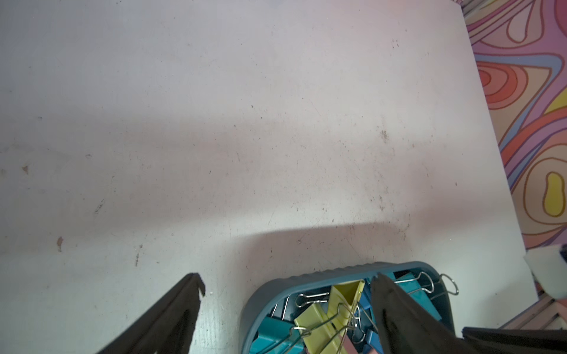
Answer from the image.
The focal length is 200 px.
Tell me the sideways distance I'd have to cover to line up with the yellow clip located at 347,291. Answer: Right by 2.5 inches.
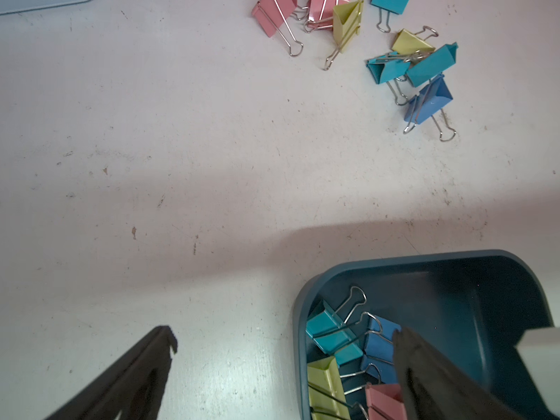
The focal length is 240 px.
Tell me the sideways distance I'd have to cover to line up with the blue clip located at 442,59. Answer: Right by 7.8 inches.
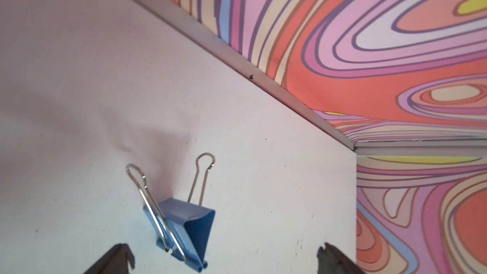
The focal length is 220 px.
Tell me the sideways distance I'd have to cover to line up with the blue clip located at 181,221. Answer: Left by 0.9 inches.
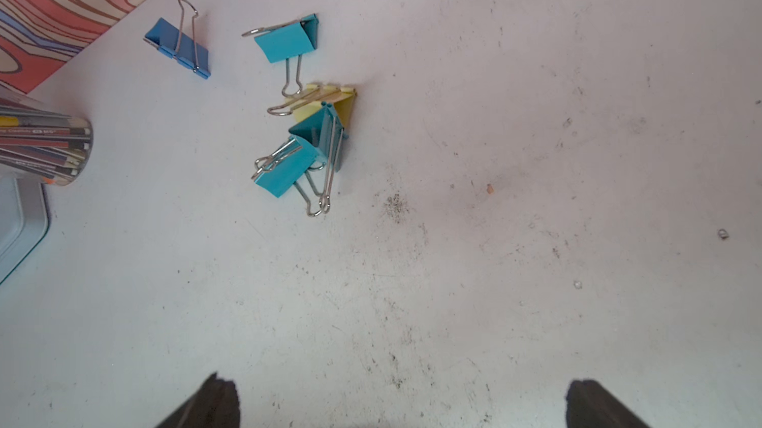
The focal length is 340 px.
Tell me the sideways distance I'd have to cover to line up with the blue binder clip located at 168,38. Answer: Left by 9.1 inches.
